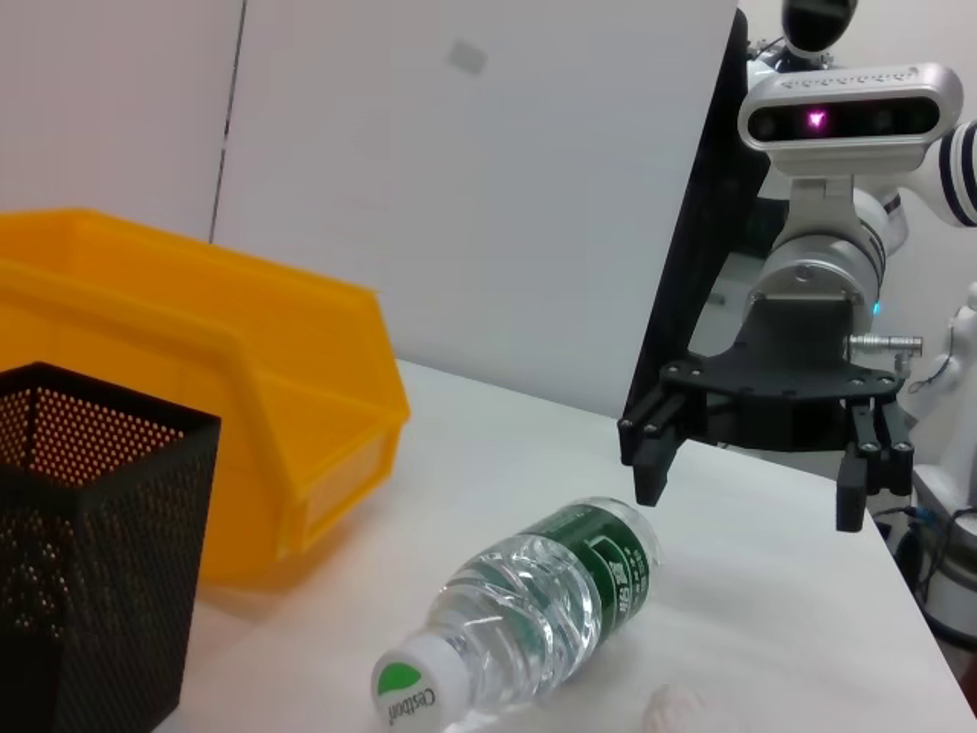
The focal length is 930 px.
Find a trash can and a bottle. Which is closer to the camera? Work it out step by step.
Trash can: at (130, 558), depth: about 27.1 cm
Bottle: at (535, 613), depth: about 35.5 cm
Compare the depths: 27.1 < 35.5
Answer: trash can
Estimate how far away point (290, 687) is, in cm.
35.6
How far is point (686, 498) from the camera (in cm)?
64.4
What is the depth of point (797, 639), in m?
0.49
